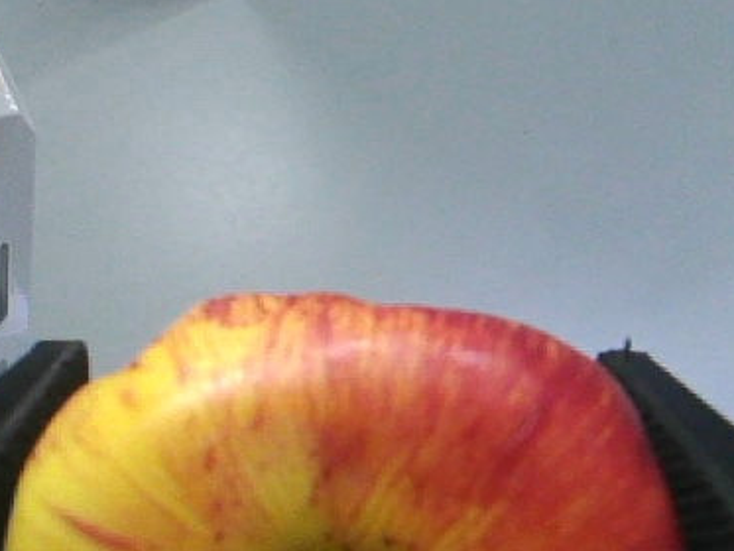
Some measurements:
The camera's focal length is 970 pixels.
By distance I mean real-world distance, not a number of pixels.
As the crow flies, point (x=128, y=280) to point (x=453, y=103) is 52.4 centimetres.
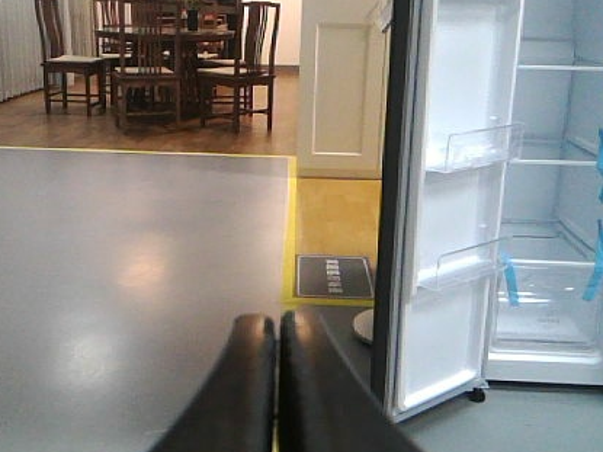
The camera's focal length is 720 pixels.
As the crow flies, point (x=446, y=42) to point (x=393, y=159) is 27.0 centimetres.
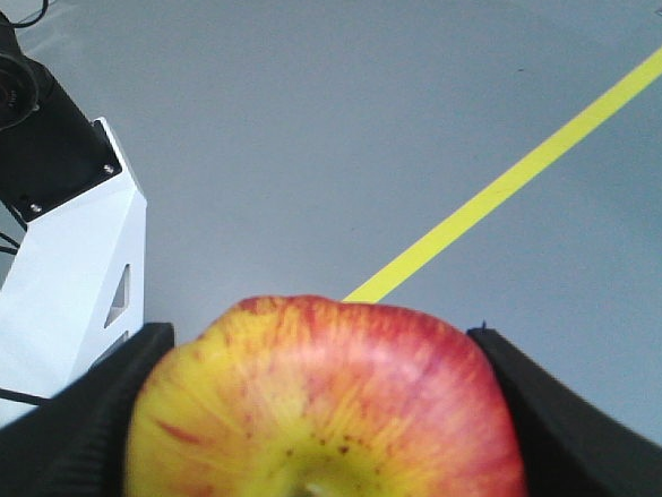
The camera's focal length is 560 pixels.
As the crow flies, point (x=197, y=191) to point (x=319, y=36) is 68.5 centimetres.
